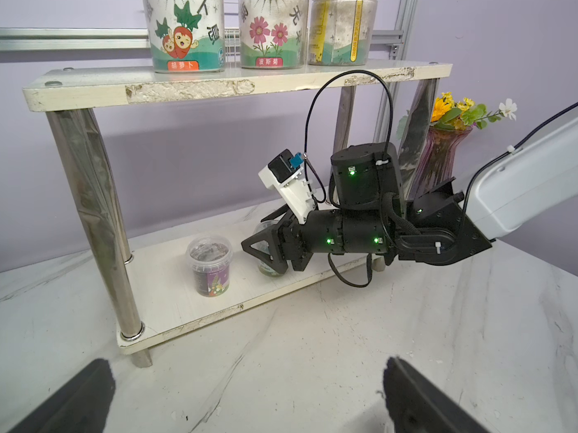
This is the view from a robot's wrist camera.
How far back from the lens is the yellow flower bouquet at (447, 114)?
About 57.8 centimetres.
